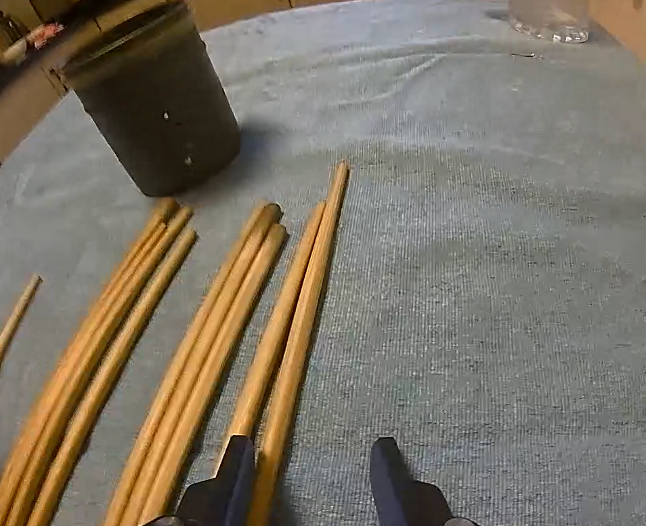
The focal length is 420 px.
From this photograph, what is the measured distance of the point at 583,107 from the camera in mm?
216

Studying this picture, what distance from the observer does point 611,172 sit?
17.6 cm

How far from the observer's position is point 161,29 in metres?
0.168

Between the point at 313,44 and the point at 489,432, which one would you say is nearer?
the point at 489,432

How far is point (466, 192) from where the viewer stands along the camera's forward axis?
184 mm

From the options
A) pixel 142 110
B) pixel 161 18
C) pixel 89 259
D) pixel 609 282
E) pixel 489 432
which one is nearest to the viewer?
pixel 489 432

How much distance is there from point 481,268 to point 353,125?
0.125 metres

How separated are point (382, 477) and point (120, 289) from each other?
0.155 metres

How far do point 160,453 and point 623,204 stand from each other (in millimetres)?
228

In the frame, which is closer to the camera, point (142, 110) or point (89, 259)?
point (142, 110)

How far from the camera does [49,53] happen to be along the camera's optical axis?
104.8 cm

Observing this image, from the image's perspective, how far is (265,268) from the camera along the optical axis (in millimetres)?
176

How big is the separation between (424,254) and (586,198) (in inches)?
3.51

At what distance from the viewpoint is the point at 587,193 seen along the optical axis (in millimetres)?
170

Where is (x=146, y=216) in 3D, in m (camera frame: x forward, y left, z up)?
(0.229, 0.102, 0.030)

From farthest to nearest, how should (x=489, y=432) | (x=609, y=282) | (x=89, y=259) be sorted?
(x=89, y=259), (x=609, y=282), (x=489, y=432)

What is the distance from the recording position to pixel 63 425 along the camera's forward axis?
0.149 meters

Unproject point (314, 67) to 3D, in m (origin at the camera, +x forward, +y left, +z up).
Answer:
(0.306, 0.005, 0.157)

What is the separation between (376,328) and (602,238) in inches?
4.30

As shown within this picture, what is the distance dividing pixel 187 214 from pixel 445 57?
0.720ft

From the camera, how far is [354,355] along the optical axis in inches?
5.64

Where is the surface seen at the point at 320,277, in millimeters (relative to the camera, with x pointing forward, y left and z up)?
(164, 1, -6)
